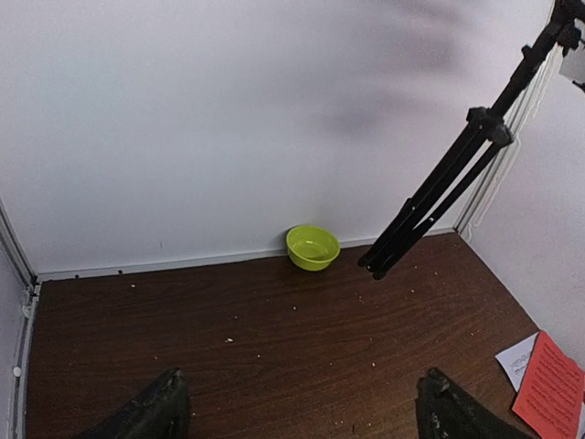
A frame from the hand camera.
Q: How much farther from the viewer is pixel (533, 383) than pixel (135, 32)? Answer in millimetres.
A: 157 mm
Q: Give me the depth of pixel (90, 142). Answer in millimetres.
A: 394 mm
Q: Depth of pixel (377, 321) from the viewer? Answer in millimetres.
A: 574 mm
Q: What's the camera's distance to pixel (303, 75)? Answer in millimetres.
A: 469 mm
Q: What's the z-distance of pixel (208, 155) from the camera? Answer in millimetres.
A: 497 mm
